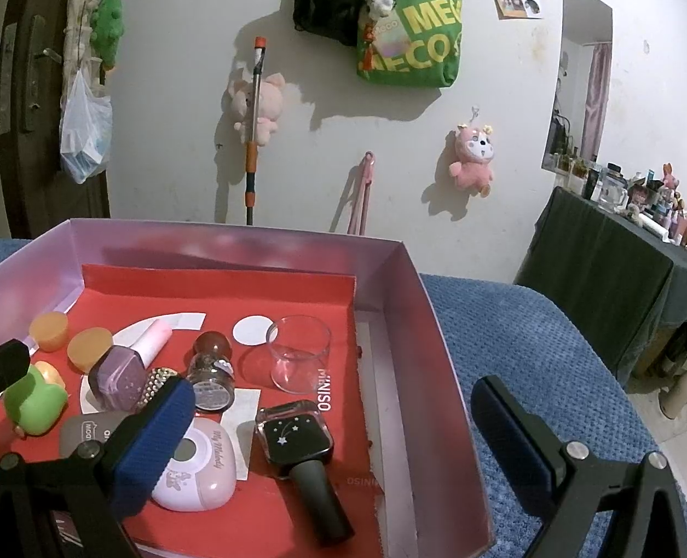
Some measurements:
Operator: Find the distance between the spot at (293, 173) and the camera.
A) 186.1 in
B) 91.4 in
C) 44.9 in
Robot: C)
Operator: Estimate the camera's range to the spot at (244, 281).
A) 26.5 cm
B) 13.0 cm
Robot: A)
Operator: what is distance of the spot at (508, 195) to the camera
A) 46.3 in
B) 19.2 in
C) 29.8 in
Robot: A)
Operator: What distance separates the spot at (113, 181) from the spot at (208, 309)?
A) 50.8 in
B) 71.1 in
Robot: A)
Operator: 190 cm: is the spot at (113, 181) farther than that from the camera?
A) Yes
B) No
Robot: B)
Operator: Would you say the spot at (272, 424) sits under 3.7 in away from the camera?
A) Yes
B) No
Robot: B)
